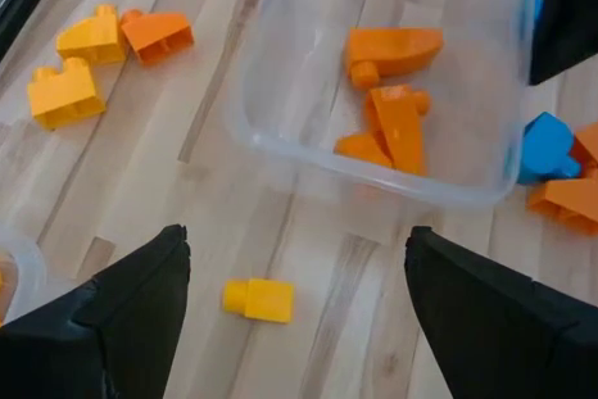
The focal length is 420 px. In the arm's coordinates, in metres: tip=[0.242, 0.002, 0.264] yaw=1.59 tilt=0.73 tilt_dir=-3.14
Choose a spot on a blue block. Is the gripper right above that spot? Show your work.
Blue block: at (547, 163)
Spot straight below the gripper: (270, 307)
Error right in the picture: about 0.252 m
Error up in the picture: about 0.124 m
Picture right, in the arm's axes = (cos(yaw), sin(yaw)) = (cos(1.59), sin(1.59)) = (-0.019, 1.000)
Picture up, in the arm's axes = (-sin(yaw), cos(yaw)) = (-1.000, -0.019)
Move = error right * picture right + error up * picture up = 0.252 * (-0.019, 1.000) + 0.124 * (-1.000, -0.019) = (-0.129, 0.250) m
Goal = tip + move = (0.242, 0.002) + (-0.129, 0.250) = (0.113, 0.252) m
Length of the move = sqrt((-0.129)^2 + 0.250^2) = 0.281 m
Lined up (within 0.02 m)? 0.281 >= 0.02, so no
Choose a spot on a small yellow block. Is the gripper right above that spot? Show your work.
Small yellow block: at (256, 297)
Spot straight below the gripper: (270, 307)
Error right in the picture: about -0.013 m
Error up in the picture: about 0.008 m
Picture right, in the arm's axes = (cos(yaw), sin(yaw)) = (cos(1.59), sin(1.59)) = (-0.019, 1.000)
Picture up, in the arm's axes = (-sin(yaw), cos(yaw)) = (-1.000, -0.019)
Move = error right * picture right + error up * picture up = -0.013 * (-0.019, 1.000) + 0.008 * (-1.000, -0.019) = (-0.008, -0.013) m
Goal = tip + move = (0.242, 0.002) + (-0.008, -0.013) = (0.234, -0.011) m
Length of the move = sqrt((-0.008)^2 + (-0.013)^2) = 0.015 m
Lined up (within 0.02 m)? 0.015 < 0.02, so yes
